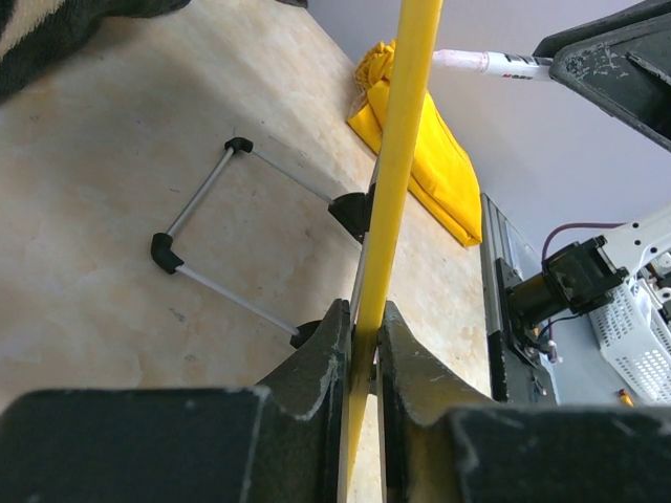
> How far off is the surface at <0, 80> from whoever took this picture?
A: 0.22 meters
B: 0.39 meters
A
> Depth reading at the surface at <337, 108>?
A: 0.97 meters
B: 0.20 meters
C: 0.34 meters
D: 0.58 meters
D
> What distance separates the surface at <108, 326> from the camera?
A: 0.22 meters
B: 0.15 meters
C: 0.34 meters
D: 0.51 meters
A
